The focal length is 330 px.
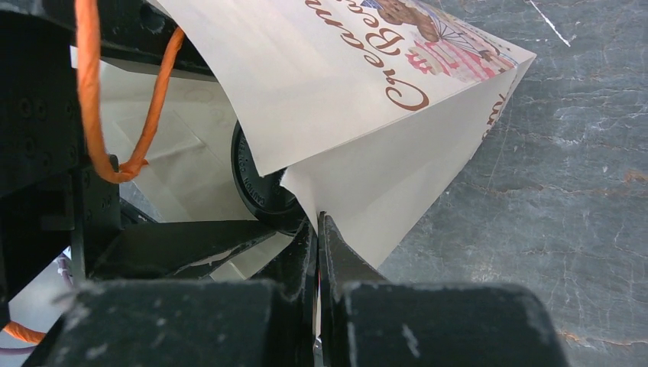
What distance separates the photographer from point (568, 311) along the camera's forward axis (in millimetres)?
287

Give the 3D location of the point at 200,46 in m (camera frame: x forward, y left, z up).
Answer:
(0.110, 0.041, 0.046)

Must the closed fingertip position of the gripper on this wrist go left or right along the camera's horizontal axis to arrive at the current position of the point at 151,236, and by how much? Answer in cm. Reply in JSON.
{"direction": "left", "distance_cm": 8.1}

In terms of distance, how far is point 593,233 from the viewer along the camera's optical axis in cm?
28.8

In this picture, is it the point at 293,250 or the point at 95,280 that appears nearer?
the point at 293,250

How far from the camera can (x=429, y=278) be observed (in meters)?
0.333

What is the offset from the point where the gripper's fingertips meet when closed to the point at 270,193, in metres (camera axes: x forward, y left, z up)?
(0.036, 0.028, 0.012)

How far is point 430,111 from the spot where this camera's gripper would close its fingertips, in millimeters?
76

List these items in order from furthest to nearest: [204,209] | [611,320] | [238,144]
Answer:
[611,320] > [204,209] > [238,144]

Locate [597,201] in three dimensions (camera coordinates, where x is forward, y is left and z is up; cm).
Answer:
(29.1, -24.4, -1.5)

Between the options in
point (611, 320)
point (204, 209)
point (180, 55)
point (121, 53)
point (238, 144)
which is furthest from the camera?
point (611, 320)

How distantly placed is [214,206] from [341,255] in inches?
6.26

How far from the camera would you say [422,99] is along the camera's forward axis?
0.156 metres

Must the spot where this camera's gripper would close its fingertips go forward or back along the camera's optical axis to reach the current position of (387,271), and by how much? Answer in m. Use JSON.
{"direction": "forward", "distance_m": 0.200}

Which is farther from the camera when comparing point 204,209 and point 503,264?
point 503,264

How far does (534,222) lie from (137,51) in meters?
0.336

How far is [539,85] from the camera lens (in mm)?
320

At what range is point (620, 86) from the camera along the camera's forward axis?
29.6cm

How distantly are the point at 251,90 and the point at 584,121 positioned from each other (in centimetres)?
32.9

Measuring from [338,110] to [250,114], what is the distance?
3.7 cm

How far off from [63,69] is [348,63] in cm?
10.2

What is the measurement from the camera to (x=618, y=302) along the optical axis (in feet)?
0.906

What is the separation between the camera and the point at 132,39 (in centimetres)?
10.0

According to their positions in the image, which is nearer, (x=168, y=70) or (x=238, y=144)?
(x=168, y=70)

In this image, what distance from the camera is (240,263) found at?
0.197 meters

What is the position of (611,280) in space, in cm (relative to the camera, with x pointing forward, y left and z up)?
(28.0, -24.7, -8.2)

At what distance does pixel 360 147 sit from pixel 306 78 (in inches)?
1.33
